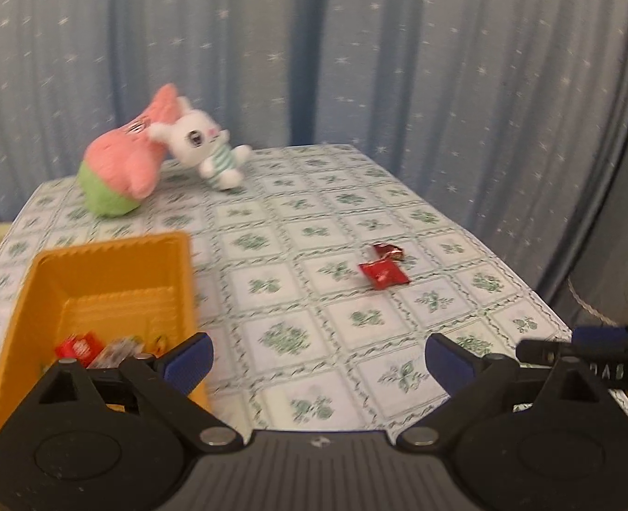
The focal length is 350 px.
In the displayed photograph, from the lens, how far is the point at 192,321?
292mm

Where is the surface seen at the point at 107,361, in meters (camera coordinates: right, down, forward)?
(-0.196, 0.100, 0.276)

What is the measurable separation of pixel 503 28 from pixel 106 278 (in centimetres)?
102.0

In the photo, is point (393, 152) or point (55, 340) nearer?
point (55, 340)

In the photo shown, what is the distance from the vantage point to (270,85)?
2.344ft

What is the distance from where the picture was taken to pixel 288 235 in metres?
0.508

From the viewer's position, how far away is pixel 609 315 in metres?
0.903

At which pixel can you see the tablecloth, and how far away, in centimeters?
(329,246), 49.5 centimeters

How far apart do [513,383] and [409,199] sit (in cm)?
58.0

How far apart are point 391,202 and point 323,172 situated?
0.168m

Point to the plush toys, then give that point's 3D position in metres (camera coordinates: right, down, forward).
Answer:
(152, 149), at (-0.268, -0.175, 0.513)

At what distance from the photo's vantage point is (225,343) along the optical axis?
13.88 inches

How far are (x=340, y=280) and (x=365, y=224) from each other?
0.144 metres

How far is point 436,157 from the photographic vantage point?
3.105 feet

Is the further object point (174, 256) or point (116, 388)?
point (174, 256)

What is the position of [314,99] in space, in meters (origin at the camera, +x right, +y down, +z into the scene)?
(0.001, -0.403, 0.836)

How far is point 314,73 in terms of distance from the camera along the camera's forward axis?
795 mm

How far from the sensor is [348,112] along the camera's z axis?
2.778 feet

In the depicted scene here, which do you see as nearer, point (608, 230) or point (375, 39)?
point (375, 39)
